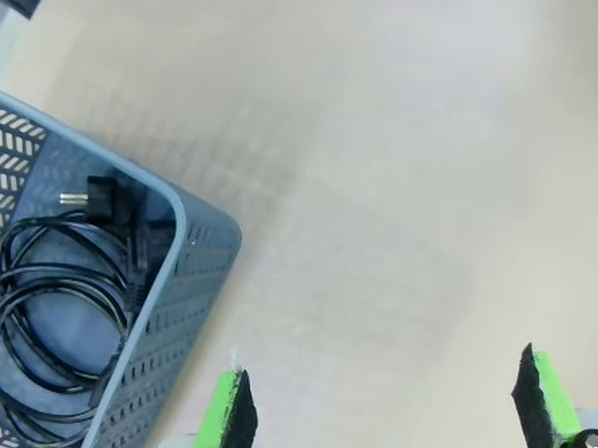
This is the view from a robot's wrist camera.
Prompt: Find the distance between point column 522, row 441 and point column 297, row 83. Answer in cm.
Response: 31.3

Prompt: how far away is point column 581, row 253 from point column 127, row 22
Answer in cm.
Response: 40.5

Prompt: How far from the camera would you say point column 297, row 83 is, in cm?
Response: 34.7

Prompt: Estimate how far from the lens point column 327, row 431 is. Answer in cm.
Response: 33.2

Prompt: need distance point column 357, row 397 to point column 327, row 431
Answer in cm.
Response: 3.5

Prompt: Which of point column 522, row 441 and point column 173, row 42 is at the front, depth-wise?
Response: point column 522, row 441

